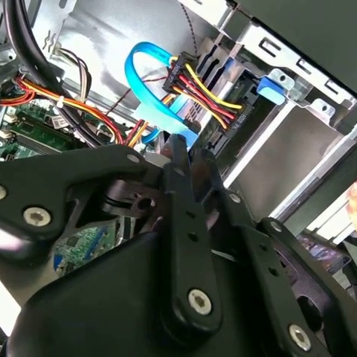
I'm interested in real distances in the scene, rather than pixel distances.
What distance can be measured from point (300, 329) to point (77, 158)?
0.078m

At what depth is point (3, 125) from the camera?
31.1 cm

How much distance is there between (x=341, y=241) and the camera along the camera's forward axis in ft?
1.611

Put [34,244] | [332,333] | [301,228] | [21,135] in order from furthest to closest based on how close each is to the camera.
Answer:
1. [21,135]
2. [301,228]
3. [332,333]
4. [34,244]

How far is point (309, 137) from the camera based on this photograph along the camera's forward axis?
24.1 centimetres

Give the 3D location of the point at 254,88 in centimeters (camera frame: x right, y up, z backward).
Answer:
(4.5, 5.4, -17.8)

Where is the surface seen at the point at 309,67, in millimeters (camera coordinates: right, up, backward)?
(70, 59, -158)

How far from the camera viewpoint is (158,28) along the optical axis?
0.291 meters

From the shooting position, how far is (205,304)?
0.212 ft

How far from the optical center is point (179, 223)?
0.086m

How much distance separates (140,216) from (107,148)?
2.9 centimetres

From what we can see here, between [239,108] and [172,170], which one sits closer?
[172,170]

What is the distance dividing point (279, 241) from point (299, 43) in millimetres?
100

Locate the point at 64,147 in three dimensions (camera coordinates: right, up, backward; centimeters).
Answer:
(-12.0, 3.3, -30.7)

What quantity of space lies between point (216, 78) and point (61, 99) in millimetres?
118

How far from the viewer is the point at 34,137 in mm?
294

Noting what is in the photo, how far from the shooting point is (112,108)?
0.327 m

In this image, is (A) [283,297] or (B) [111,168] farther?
(B) [111,168]

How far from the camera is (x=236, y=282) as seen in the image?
0.281 ft

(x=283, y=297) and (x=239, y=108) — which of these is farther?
(x=239, y=108)

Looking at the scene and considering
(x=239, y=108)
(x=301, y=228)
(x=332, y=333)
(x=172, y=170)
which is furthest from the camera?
(x=301, y=228)

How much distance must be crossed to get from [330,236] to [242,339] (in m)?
0.468

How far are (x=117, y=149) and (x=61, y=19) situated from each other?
17.7 cm
